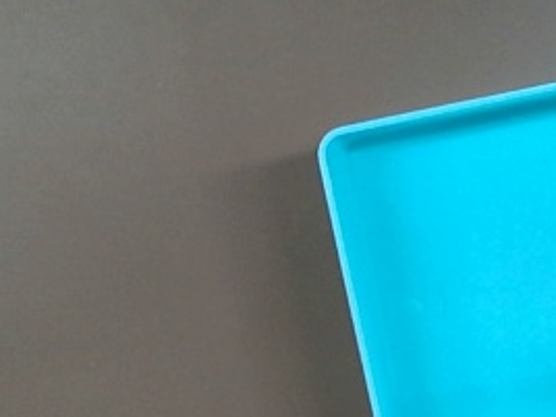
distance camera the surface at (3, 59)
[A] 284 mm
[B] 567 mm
[B] 567 mm
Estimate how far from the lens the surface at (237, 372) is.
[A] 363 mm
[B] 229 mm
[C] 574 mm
[C] 574 mm
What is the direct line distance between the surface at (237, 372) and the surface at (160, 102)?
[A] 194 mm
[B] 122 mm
[A] 194 mm
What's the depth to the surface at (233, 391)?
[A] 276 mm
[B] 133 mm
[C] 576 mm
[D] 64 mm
[C] 576 mm
